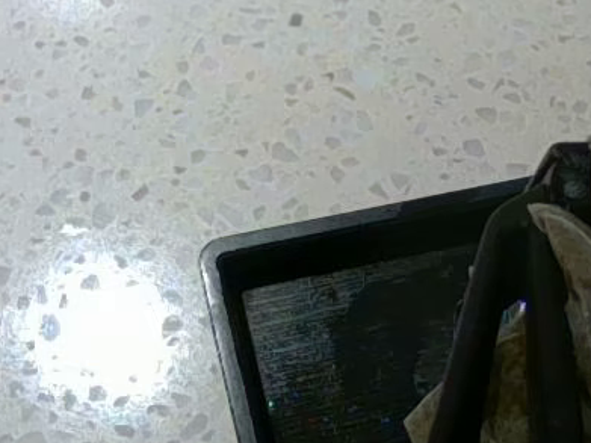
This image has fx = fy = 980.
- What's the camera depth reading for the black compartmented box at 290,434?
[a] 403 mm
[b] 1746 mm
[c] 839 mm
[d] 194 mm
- d
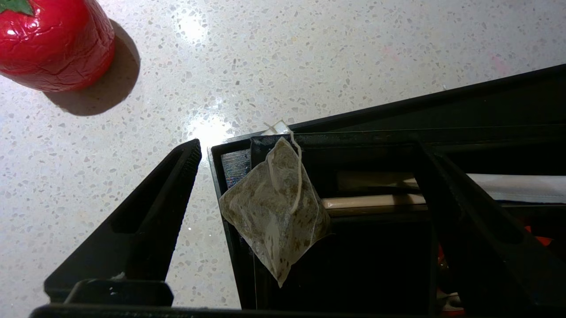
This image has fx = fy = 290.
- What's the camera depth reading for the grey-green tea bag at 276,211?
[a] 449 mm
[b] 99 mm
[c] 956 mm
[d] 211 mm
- b
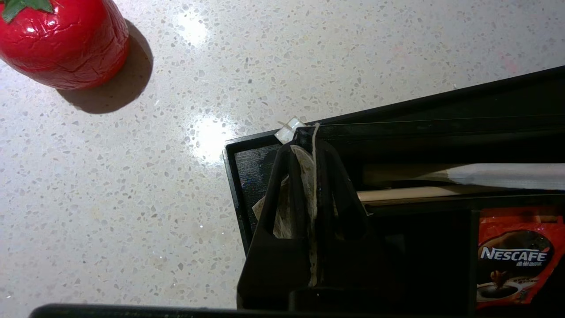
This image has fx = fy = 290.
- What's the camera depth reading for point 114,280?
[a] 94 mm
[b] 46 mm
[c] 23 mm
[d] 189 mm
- d
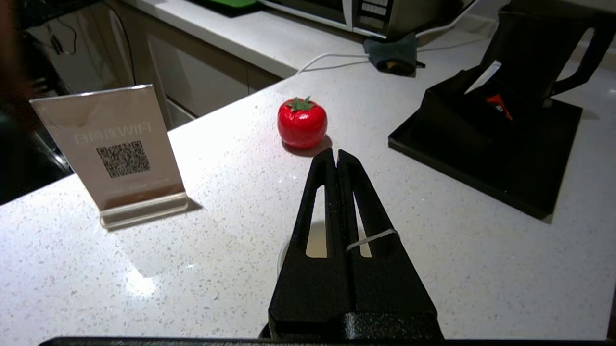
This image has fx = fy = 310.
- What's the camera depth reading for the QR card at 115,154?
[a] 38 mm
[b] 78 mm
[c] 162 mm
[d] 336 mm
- d
